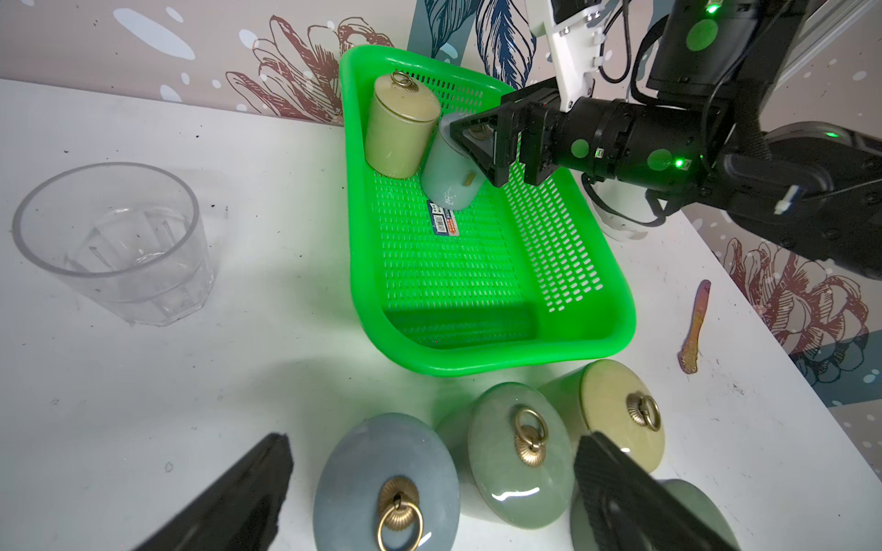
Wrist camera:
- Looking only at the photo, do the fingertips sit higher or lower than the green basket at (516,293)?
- Lower.
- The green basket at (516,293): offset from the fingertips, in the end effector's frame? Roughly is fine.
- Right 10 cm, down 11 cm, forward 26 cm.
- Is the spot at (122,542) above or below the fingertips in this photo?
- Below.
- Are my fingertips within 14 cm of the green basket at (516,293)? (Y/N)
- N.
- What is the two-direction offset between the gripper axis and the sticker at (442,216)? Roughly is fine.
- Right 1 cm, down 4 cm.
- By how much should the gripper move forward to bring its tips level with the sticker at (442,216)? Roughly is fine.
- Approx. 32 cm.
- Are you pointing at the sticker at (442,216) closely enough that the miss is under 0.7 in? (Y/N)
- N.
